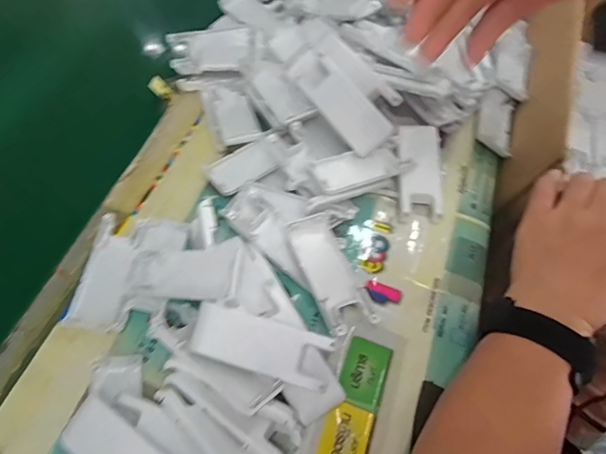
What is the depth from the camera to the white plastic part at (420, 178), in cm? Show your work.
Edge pixels: (429, 126), (433, 220)
True size across the view: about 9.1 cm
Size in pixels = sqrt((433 - 429)^2 + (220 - 126)^2) = 94 px
Focal length: about 440 px
Depth = focal length * true size / size in pixels = 440 * 9.1 / 94 = 42.6 cm
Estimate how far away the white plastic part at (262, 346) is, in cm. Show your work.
Edge pixels: (201, 305), (333, 348)
True size across the view: about 10.1 cm
Size in pixels = sqrt((333 - 201)^2 + (348 - 305)^2) = 139 px
Depth = focal length * true size / size in pixels = 440 * 10.1 / 139 = 32.0 cm
